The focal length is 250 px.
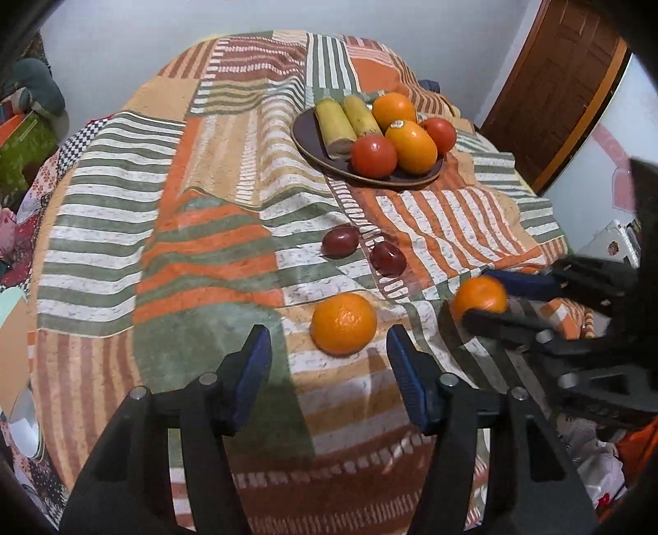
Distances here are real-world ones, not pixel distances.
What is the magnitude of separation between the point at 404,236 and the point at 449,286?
2.13 inches

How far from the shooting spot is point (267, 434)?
112 mm

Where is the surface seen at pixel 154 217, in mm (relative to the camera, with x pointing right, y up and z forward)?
(-166, 46, 195)

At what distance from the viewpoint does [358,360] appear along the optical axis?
0.14 metres

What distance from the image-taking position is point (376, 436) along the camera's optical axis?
4.23 inches

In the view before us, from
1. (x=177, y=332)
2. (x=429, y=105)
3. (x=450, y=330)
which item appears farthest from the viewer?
(x=429, y=105)

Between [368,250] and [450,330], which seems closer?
[450,330]

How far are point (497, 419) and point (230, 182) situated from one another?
26.7 centimetres

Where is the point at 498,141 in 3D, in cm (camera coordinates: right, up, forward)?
(146.5, 107.8, 164.2)

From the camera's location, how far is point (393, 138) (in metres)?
0.23

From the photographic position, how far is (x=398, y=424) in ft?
0.36

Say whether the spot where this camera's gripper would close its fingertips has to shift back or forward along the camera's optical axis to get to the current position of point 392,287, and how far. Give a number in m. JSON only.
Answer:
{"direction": "forward", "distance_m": 0.051}

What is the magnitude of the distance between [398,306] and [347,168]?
0.16 meters

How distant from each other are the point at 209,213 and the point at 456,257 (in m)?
0.21

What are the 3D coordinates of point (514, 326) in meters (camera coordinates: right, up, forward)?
(0.094, -0.031, 0.100)

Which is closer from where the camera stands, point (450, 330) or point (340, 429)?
point (340, 429)

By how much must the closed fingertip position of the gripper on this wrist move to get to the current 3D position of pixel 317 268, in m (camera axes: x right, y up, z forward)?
(-0.008, 0.033, 0.039)

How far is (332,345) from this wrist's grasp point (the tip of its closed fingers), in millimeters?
8

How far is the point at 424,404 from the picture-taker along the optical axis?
6.3 cm

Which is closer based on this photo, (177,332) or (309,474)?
(309,474)

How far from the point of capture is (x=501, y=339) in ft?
0.33

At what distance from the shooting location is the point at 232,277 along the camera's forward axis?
16.3 cm

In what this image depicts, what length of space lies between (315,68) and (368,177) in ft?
1.18

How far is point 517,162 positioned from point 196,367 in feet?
7.70

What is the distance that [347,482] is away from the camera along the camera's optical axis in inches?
3.65

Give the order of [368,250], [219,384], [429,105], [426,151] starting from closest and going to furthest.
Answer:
[219,384]
[368,250]
[426,151]
[429,105]

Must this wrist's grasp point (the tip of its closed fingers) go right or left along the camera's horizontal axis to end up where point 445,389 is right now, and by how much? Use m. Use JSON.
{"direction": "right", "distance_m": 0.036}
